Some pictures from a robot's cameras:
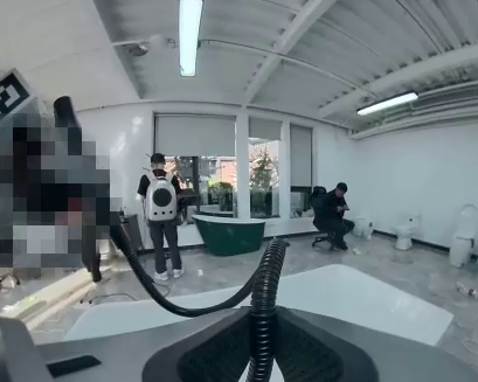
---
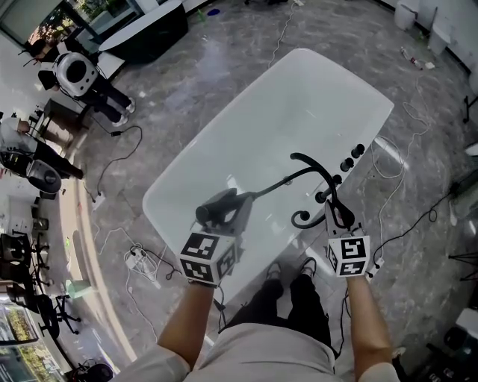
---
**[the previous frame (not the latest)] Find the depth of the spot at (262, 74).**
about 7.8 ft

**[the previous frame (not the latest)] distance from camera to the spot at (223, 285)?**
about 6.2 ft

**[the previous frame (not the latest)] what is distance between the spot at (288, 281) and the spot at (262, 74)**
about 8.8 ft

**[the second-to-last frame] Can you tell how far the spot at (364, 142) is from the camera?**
about 12.8 ft

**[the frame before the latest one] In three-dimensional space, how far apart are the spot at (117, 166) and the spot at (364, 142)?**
about 18.0 ft

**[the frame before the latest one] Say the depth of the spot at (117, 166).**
about 9.8 ft

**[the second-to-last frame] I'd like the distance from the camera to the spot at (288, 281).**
about 2.8 ft

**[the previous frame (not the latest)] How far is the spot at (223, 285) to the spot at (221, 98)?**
about 10.3 ft

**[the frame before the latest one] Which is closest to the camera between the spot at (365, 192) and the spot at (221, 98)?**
the spot at (221, 98)

